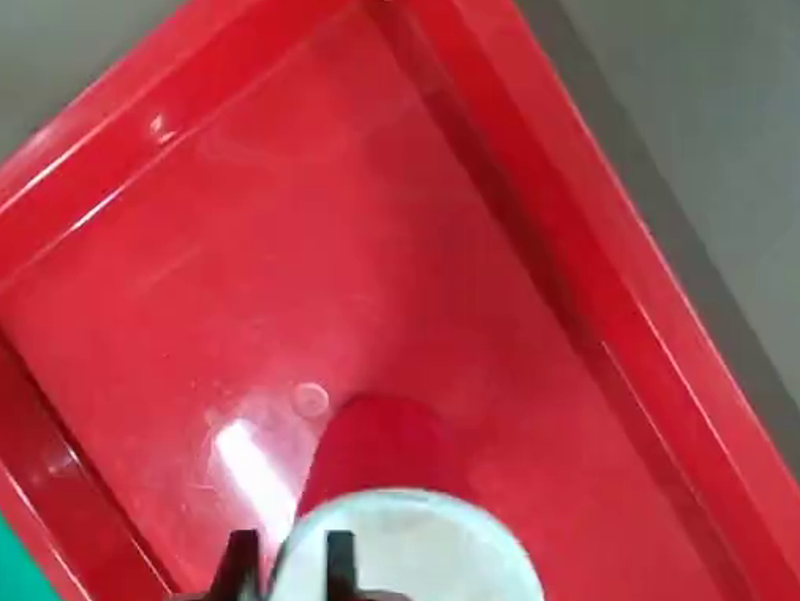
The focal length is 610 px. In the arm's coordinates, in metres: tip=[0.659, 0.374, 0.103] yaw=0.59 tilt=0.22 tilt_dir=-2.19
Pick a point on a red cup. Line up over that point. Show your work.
Red cup: pixel (383, 514)
Spot straight below the gripper: (295, 557)
Offset right in the image ≈ 0.022 m
Offset up in the image ≈ 0.014 m
Image right, in the arm's axes = (cos(yaw), sin(yaw)) = (cos(0.59), sin(0.59)) = (0.831, 0.556)
Image up, in the arm's axes = (-sin(yaw), cos(yaw)) = (-0.556, 0.831)
Move = offset right × image right + offset up × image up = 0.022 × (0.831, 0.556) + 0.014 × (-0.556, 0.831) = (0.010, 0.024) m
New position = tip + move = (0.659, 0.374) + (0.010, 0.024) = (0.669, 0.398) m
Length of the move = √(0.010² + 0.024²) = 0.026 m
Lined up before the move (within 0.02 m)? 0.026 ≥ 0.02, so no
